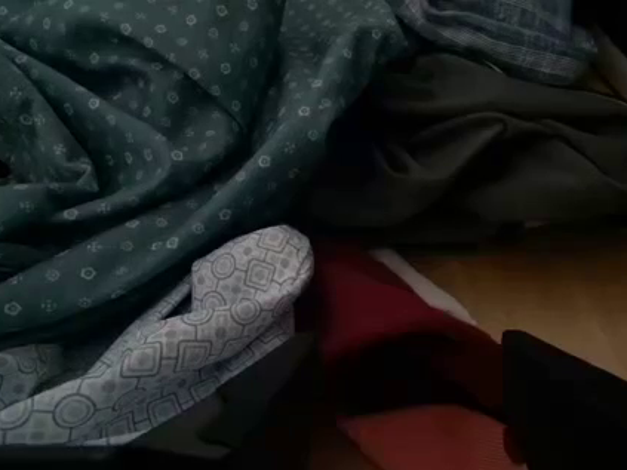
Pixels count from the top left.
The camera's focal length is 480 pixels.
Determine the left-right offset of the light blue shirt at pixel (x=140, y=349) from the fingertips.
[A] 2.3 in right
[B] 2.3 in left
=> B
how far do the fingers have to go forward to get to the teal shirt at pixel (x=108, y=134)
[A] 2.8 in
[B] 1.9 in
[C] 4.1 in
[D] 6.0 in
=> B
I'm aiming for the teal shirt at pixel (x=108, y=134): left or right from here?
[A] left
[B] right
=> A
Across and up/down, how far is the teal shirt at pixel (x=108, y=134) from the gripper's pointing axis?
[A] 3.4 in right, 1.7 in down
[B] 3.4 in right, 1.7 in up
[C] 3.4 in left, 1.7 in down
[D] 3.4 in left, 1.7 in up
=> D
